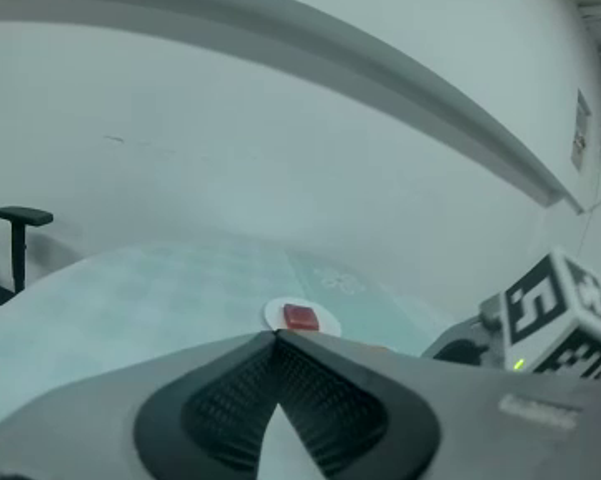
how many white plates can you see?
there's one white plate.

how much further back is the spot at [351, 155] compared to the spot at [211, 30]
~29.8 centimeters.

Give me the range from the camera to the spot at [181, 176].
~71.0 centimeters.

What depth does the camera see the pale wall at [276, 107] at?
~73.6 centimeters.

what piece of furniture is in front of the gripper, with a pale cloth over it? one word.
table

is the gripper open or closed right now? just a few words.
it looks closed

